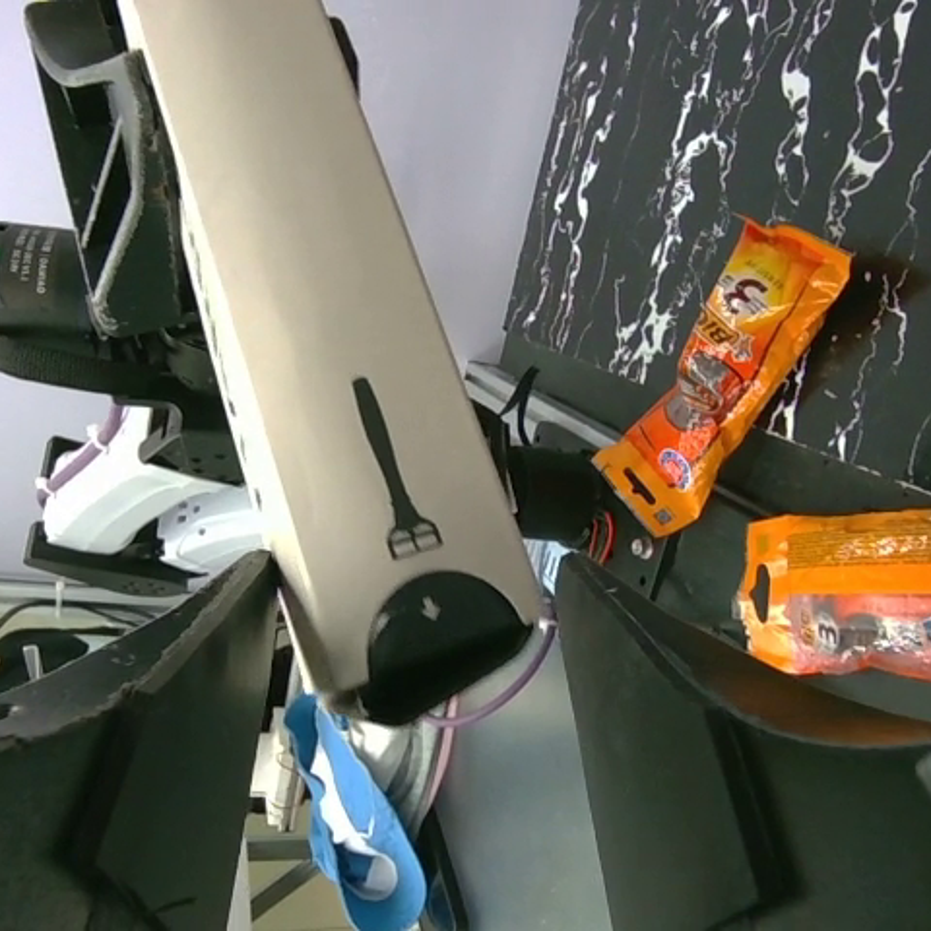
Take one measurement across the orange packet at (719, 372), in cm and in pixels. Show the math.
Actual size ≈ 17.1 cm
Opposite edges: (633, 509), (808, 232)
Size in the image = √((808 - 633)² + (509 - 232)²) = 328 px
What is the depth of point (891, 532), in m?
0.29
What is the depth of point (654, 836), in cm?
8.7
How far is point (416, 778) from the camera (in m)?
0.72
